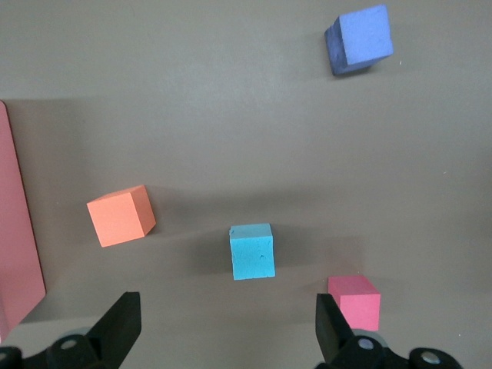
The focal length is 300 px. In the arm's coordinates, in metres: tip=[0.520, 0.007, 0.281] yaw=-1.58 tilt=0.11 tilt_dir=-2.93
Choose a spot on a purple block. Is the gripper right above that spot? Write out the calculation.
Purple block: at (360, 38)
Going straight down, the gripper lands at: (236, 191)
Offset right in the image ≈ 0.156 m
Offset up in the image ≈ 0.196 m
Image right, in the arm's axes = (cos(yaw), sin(yaw)) = (cos(-1.58), sin(-1.58)) = (-0.009, -1.000)
Image up, in the arm's axes = (-sin(yaw), cos(yaw)) = (1.000, -0.009)
Move = offset right · image right + offset up · image up = 0.156 · (-0.009, -1.000) + 0.196 · (1.000, -0.009) = (0.195, -0.158) m
New position = tip + move = (0.520, 0.007) + (0.195, -0.158) = (0.715, -0.151) m
Distance to move = √(0.195² + (-0.158)²) = 0.251 m
Lined up (within 0.02 m)? 0.251 ≥ 0.02, so no
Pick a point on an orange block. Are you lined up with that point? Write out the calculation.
Orange block: at (121, 215)
Going straight down, the gripper lands at: (236, 191)
Offset right in the image ≈ -0.151 m
Offset up in the image ≈ -0.015 m
Image right, in the arm's axes = (cos(yaw), sin(yaw)) = (cos(-1.58), sin(-1.58)) = (-0.009, -1.000)
Image up, in the arm's axes = (-sin(yaw), cos(yaw)) = (1.000, -0.009)
Move = offset right · image right + offset up · image up = -0.151 · (-0.009, -1.000) + (-0.015) · (1.000, -0.009) = (-0.014, 0.151) m
New position = tip + move = (0.520, 0.007) + (-0.014, 0.151) = (0.506, 0.158) m
Distance to move = √((-0.014)² + 0.151²) = 0.152 m
Lined up (within 0.02 m)? 0.152 ≥ 0.02, so no
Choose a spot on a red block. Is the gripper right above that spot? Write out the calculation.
Red block: at (354, 300)
Going straight down, the gripper lands at: (236, 191)
Offset right in the image ≈ 0.163 m
Offset up in the image ≈ -0.152 m
Image right, in the arm's axes = (cos(yaw), sin(yaw)) = (cos(-1.58), sin(-1.58)) = (-0.009, -1.000)
Image up, in the arm's axes = (-sin(yaw), cos(yaw)) = (1.000, -0.009)
Move = offset right · image right + offset up · image up = 0.163 · (-0.009, -1.000) + (-0.152) · (1.000, -0.009) = (-0.153, -0.162) m
New position = tip + move = (0.520, 0.007) + (-0.153, -0.162) = (0.367, -0.155) m
Distance to move = √((-0.153)² + (-0.162)²) = 0.223 m
Lined up (within 0.02 m)? 0.223 ≥ 0.02, so no
